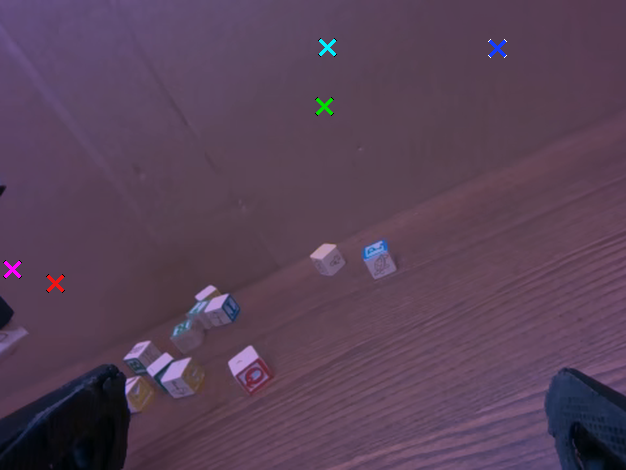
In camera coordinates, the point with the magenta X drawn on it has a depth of 0.704 m.
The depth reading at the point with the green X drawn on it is 0.570 m.
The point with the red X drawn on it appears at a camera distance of 0.711 m.
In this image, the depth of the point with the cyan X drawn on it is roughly 0.540 m.
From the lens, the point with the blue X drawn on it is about 0.530 m away.
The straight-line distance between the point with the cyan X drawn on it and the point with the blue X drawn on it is 0.221 m.
